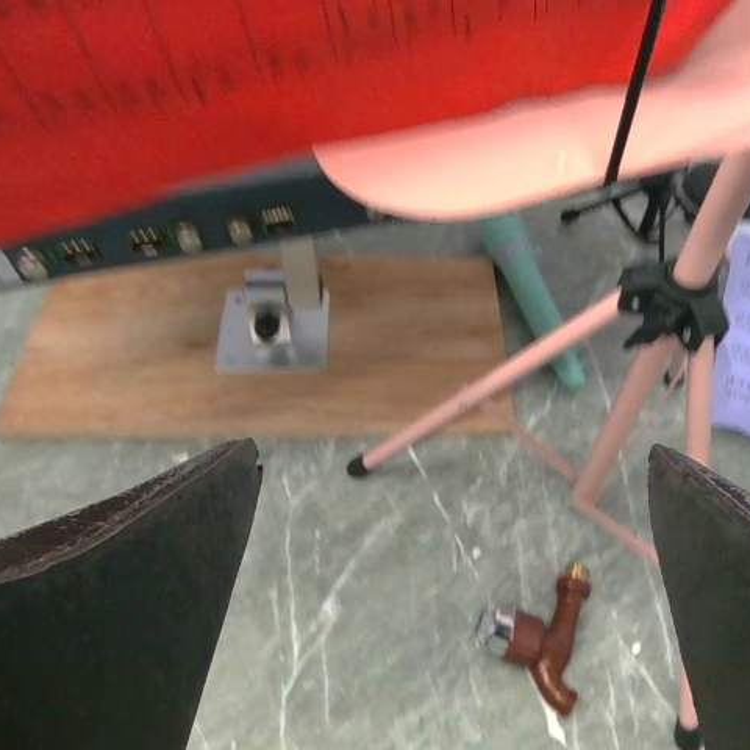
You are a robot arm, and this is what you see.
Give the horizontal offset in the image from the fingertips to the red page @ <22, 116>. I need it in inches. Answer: The side offset from the fingertips to the red page @ <22, 116> works out to 3.3 in to the left.
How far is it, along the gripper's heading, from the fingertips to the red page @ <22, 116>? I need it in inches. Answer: In the pointing direction, the distance still to close between the jaws and the red page @ <22, 116> is 1.6 in.
